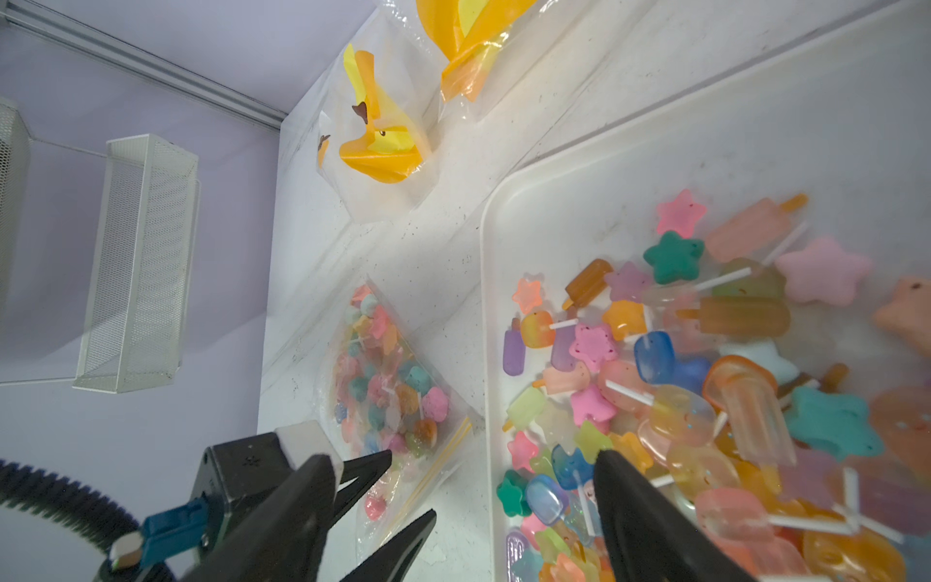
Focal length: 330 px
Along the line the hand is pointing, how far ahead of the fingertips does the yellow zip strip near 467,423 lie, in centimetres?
Around 11.4 centimetres to go.

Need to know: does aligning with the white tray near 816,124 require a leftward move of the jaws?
No

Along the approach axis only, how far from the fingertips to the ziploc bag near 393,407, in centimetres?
14.9 centimetres along the approach axis.

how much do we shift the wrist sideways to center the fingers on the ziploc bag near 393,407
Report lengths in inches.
2.4 inches left or so.

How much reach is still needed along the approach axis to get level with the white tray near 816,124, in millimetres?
Estimated 80 millimetres.

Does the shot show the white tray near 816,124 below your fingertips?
No.

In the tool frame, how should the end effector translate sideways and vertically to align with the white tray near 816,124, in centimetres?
Move the gripper 14.0 centimetres right and 8.3 centimetres up.

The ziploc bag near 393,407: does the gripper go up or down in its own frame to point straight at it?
In the tool frame, pointing straight at the ziploc bag near 393,407 requires the gripper to move down.

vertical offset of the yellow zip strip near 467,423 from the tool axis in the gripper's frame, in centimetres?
It's 11.0 centimetres down in the gripper's frame.

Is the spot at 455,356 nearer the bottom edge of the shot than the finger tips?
No.

